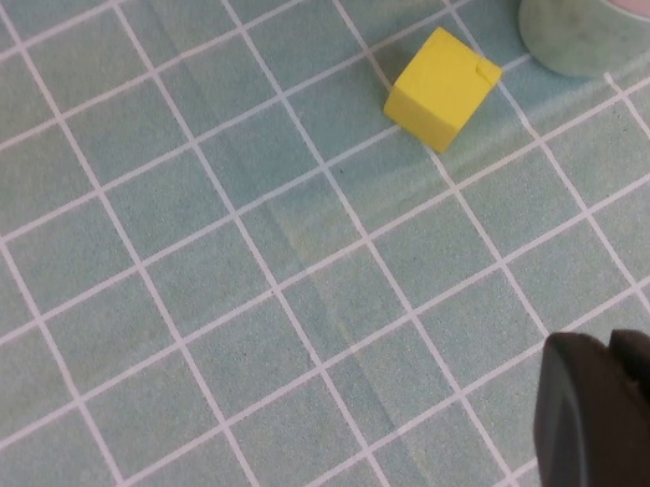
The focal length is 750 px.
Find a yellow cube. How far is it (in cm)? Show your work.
Pixel: (443, 87)
Edge pixels: (409, 131), (470, 49)
Span in pixels = sqrt((470 - 409)**2 + (131 - 49)**2) = 102 px
True span ~ 4.6 cm
Depth = focal length * true span / span in pixels = 750 * 4.6 / 102 = 33.8 cm
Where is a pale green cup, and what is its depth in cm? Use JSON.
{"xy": [593, 22], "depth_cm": 30.3}
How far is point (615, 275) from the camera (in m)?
0.348
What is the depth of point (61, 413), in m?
0.321
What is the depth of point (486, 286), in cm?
34.3
